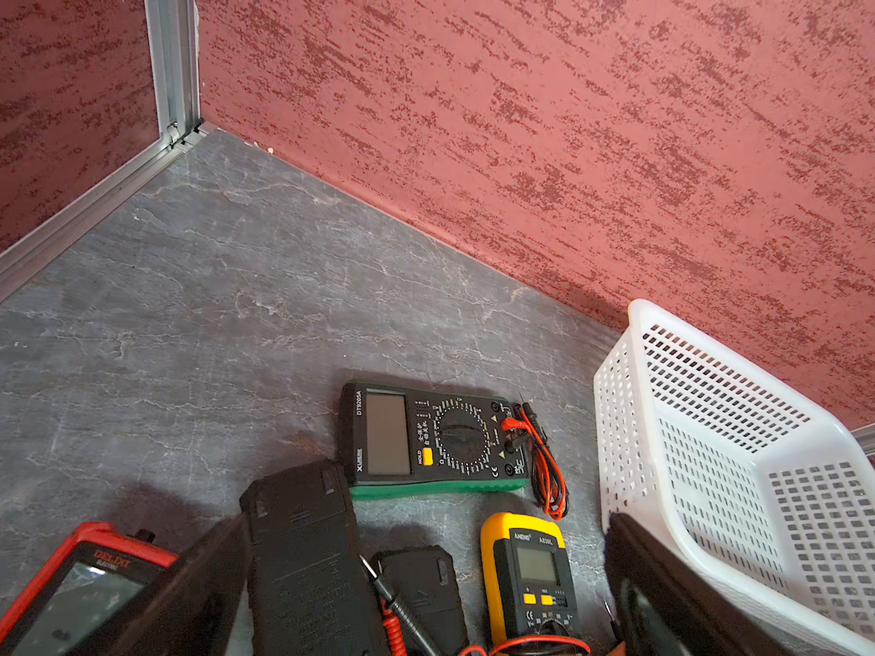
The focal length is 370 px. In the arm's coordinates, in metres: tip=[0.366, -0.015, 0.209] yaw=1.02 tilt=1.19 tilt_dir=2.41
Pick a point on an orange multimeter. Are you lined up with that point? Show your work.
Orange multimeter: pixel (101, 566)
Spot straight below the gripper: (312, 592)
Error right in the picture ~ -0.100 m
Error up in the picture ~ 0.007 m
Picture right, in the arm's axes = (cos(yaw), sin(yaw)) = (cos(1.02), sin(1.02)) = (0.523, 0.852)
Picture up, in the arm's axes = (-sin(yaw), cos(yaw)) = (-0.852, 0.523)
Move = error right * picture right + error up * picture up = -0.100 * (0.523, 0.852) + 0.007 * (-0.852, 0.523) = (-0.058, -0.082) m
Goal = tip + move = (0.366, -0.015) + (-0.058, -0.082) = (0.308, -0.097) m
Distance to move = sqrt((-0.058)**2 + (-0.082)**2) = 0.100 m
Lined up (within 0.02 m)? 0.100 >= 0.02, so no
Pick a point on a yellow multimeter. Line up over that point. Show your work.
Yellow multimeter: pixel (531, 599)
Spot straight below the gripper: (312, 592)
Error right in the picture ~ 0.154 m
Error up in the picture ~ 0.002 m
Picture right, in the arm's axes = (cos(yaw), sin(yaw)) = (cos(1.02), sin(1.02)) = (0.523, 0.852)
Picture up, in the arm's axes = (-sin(yaw), cos(yaw)) = (-0.852, 0.523)
Move = error right * picture right + error up * picture up = 0.154 * (0.523, 0.852) + 0.002 * (-0.852, 0.523) = (0.079, 0.132) m
Goal = tip + move = (0.366, -0.015) + (0.079, 0.132) = (0.445, 0.117) m
Distance to move = sqrt(0.079**2 + 0.132**2) = 0.154 m
Lined up to begin with (within 0.02 m)? 0.154 >= 0.02, so no
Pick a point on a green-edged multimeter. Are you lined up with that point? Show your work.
Green-edged multimeter: pixel (422, 443)
Spot straight below the gripper: (312, 592)
Error right in the picture ~ 0.075 m
Error up in the picture ~ 0.099 m
Picture right, in the arm's axes = (cos(yaw), sin(yaw)) = (cos(1.02), sin(1.02)) = (0.523, 0.852)
Picture up, in the arm's axes = (-sin(yaw), cos(yaw)) = (-0.852, 0.523)
Move = error right * picture right + error up * picture up = 0.075 * (0.523, 0.852) + 0.099 * (-0.852, 0.523) = (-0.045, 0.116) m
Goal = tip + move = (0.366, -0.015) + (-0.045, 0.116) = (0.321, 0.101) m
Distance to move = sqrt((-0.045)**2 + 0.116**2) = 0.124 m
Lined up (within 0.02 m)? 0.124 >= 0.02, so no
